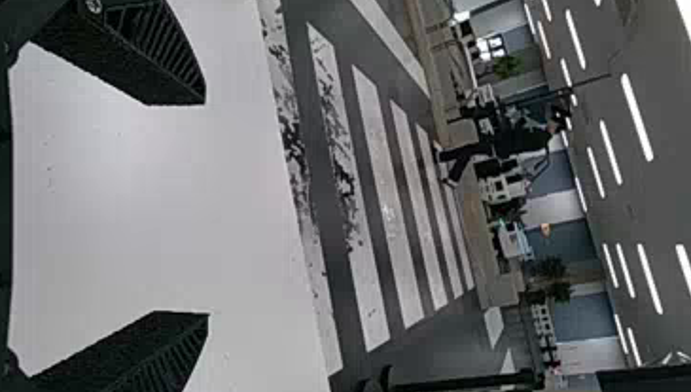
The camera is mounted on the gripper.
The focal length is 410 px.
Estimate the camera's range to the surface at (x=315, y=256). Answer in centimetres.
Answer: 220.6 centimetres
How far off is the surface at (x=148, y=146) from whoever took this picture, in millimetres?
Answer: 467 millimetres
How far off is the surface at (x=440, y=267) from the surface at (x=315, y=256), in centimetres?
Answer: 268.9 centimetres
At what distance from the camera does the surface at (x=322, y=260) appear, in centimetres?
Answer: 226.9 centimetres
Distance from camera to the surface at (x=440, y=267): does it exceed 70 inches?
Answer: Yes
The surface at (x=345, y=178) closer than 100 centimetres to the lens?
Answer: No
